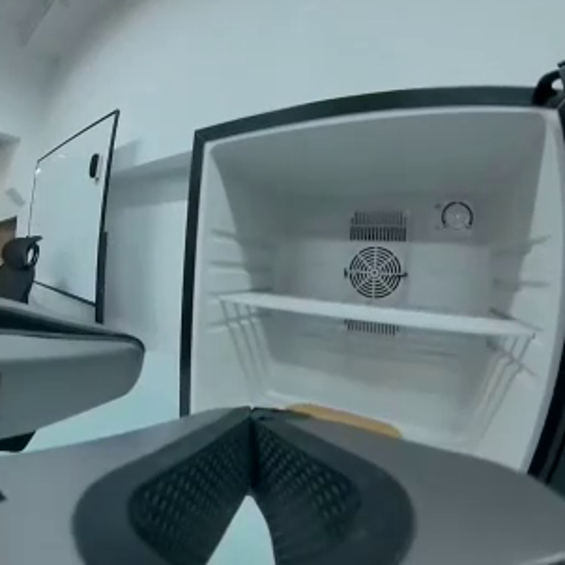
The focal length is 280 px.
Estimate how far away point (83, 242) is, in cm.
130.9
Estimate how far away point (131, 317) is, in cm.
149.7
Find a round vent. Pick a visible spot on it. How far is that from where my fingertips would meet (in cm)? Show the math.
Where the fingertips would meet: at (231, 401), depth: about 10.7 cm
Round vent: at (375, 274), depth: about 42.1 cm
Forward = object depth - fingertip depth = 42.1 - 10.7 = 31.4 cm
Right of the fingertips: about 20.4 cm
Down from the fingertips: about -4.4 cm
Straight-line distance = sqrt(forward^2 + right^2 + down^2) = sqrt(31.4^2 + 20.4^2 + (-4.4)^2) = 37.7 cm
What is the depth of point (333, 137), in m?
0.285
